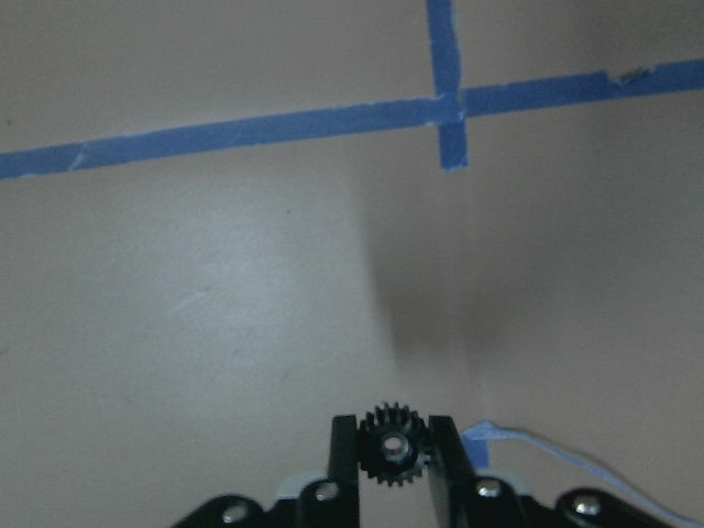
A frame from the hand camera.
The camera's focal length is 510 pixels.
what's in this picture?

A black gripper holds a small black gear above a plain greyish surface marked with strips of blue tape.

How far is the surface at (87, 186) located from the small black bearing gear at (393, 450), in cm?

14.9 centimetres

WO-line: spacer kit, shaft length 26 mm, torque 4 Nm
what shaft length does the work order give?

The work order gives a shaft length of 26 mm.

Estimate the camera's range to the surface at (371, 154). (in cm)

18.7 centimetres

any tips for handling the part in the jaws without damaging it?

Grip it gently and evenly so the teeth don't get chipped or bent.

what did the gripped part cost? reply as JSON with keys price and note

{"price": null, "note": "can't tell the price from a photo"}

